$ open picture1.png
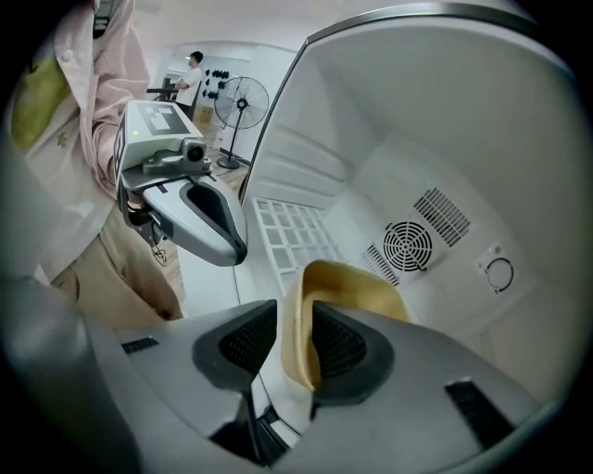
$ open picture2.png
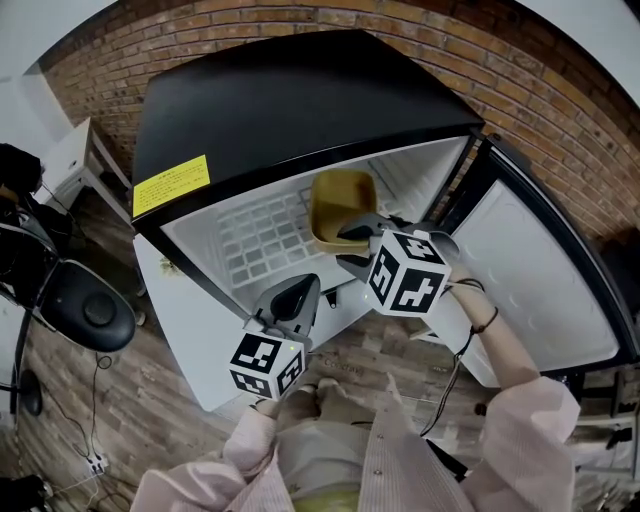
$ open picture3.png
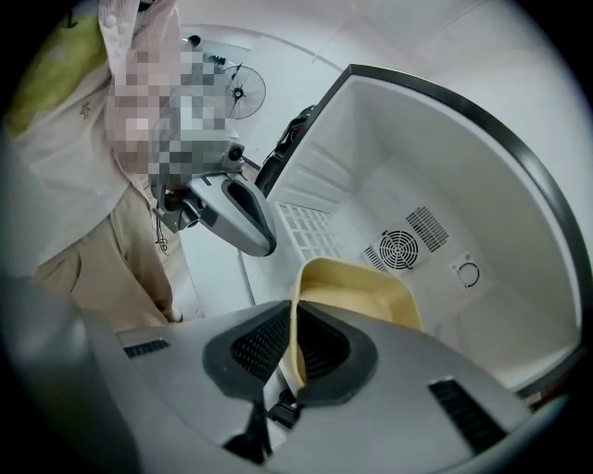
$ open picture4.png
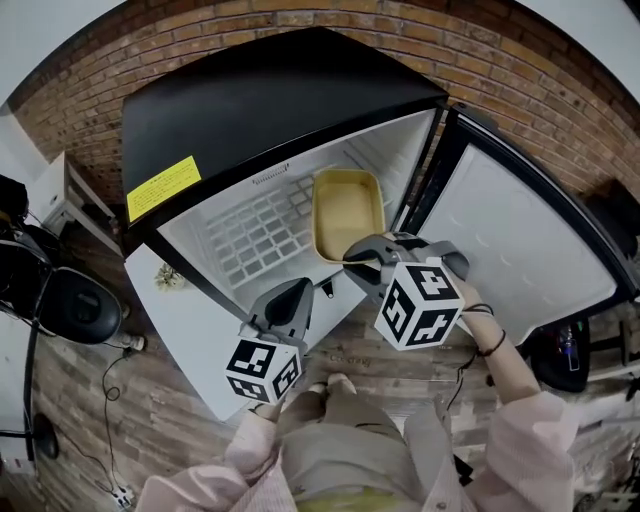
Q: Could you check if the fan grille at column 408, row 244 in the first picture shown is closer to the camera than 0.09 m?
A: No
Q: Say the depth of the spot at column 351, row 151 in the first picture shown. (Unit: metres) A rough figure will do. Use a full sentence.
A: The z-distance from the camera to the spot at column 351, row 151 in the first picture shown is 0.22 m.
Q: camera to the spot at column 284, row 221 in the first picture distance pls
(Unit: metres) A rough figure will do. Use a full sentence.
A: The z-distance from the camera to the spot at column 284, row 221 in the first picture is 0.23 m.
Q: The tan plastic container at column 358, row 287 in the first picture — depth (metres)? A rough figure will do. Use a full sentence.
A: The distance between the lens and the tan plastic container at column 358, row 287 in the first picture is 0.15 m.
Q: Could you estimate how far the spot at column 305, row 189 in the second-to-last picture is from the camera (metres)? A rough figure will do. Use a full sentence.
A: Seen from the camera, the spot at column 305, row 189 in the second-to-last picture lies at a depth of 0.26 m.
